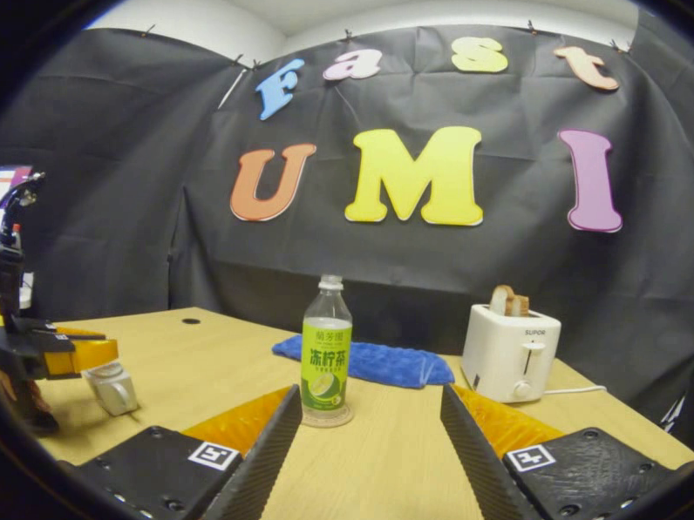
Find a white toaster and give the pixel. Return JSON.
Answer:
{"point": [511, 354]}
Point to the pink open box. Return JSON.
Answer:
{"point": null}
